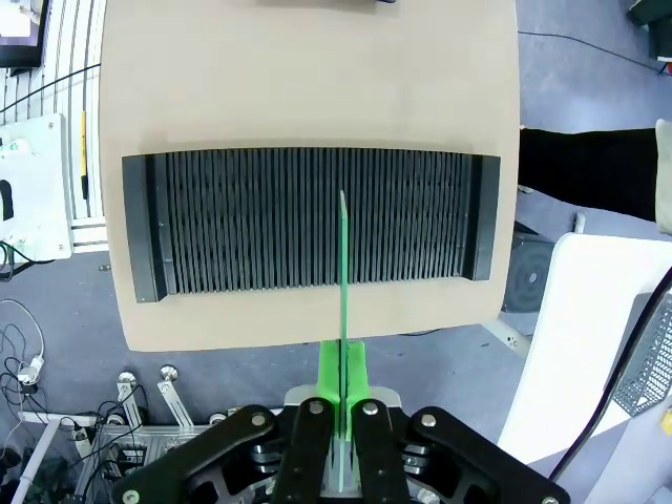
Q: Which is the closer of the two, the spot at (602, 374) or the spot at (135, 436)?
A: The spot at (602, 374).
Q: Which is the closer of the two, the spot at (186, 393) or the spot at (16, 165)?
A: The spot at (16, 165).
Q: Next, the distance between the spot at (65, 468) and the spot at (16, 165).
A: About 1.89 metres.
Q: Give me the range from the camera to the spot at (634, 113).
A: About 1.57 metres.
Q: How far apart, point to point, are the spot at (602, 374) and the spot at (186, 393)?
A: About 1.55 metres.
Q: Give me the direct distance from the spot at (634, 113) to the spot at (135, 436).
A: About 3.09 metres.
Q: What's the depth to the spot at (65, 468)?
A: About 1.45 metres.
